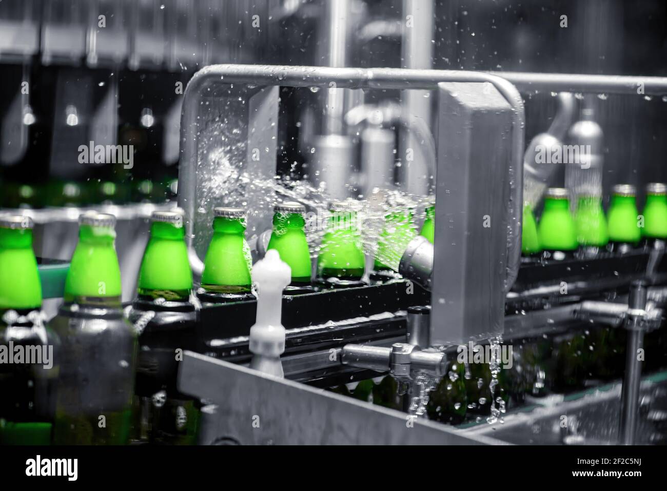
Length of the white plastic nozzle seen at (269, 313)? No need to be exact. Tell me briefly.

10 cm end to end.

How far into the scene is the white plastic nozzle seen at (269, 313), counting from the camera? No need to be exact. Tell me briefly.

Roughly 106 cm from the viewpoint.

